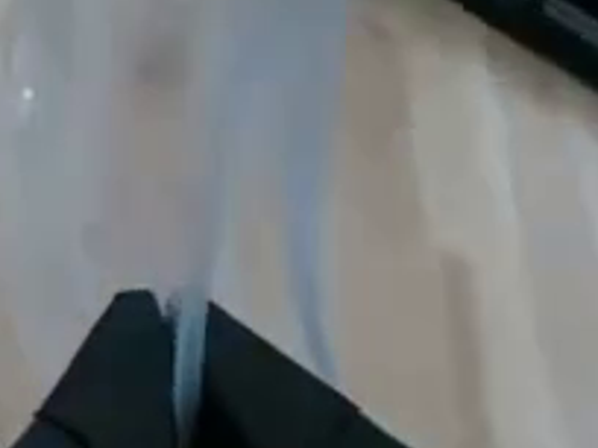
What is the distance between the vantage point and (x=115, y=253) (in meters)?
0.245

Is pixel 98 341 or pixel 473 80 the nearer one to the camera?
pixel 98 341

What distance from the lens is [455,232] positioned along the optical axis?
354 mm

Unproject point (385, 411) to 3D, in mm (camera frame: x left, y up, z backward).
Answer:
(-22, -52, -280)

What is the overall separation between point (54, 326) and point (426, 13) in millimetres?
270

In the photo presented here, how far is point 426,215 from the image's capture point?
0.348 m

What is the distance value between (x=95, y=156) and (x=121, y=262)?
0.034 metres

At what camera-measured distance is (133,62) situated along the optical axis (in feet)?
0.953

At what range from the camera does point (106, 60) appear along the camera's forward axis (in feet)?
0.930

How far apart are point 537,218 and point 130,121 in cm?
18.3

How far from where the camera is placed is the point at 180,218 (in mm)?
269

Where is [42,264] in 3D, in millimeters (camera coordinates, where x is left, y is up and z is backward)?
(63, -10, -227)

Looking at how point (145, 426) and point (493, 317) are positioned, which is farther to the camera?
point (493, 317)

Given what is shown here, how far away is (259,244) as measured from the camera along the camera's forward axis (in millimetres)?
285

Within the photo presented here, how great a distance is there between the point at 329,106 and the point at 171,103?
0.244ft

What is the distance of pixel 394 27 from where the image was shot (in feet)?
1.348

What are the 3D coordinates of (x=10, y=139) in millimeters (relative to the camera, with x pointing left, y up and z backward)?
(76, 22, -242)

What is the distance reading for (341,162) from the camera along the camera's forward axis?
0.334m

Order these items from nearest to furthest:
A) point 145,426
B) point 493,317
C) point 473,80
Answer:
point 145,426 → point 493,317 → point 473,80

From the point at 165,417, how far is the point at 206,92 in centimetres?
23.9

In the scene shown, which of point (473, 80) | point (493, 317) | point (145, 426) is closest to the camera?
point (145, 426)

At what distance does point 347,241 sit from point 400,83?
0.327 ft

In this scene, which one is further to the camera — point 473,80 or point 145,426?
point 473,80
